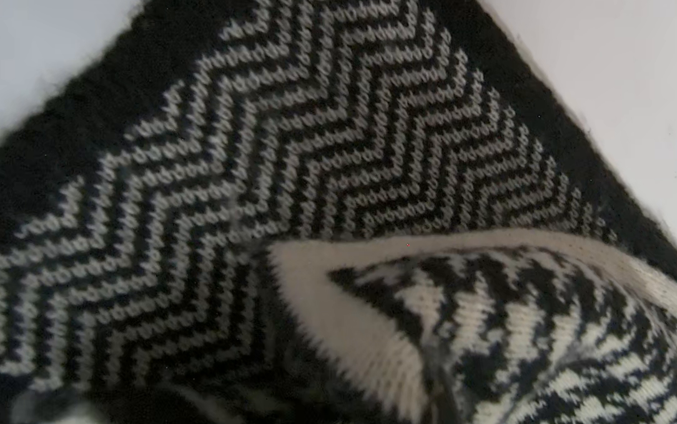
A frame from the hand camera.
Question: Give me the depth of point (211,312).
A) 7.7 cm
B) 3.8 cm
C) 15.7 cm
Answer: C

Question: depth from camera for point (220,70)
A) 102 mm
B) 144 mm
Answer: B

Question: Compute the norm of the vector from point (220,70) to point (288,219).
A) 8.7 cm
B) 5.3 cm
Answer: B

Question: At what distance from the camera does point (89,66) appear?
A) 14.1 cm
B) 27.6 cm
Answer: A

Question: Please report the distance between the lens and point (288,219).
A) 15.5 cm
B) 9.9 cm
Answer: A

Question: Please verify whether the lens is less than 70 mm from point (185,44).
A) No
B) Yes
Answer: A

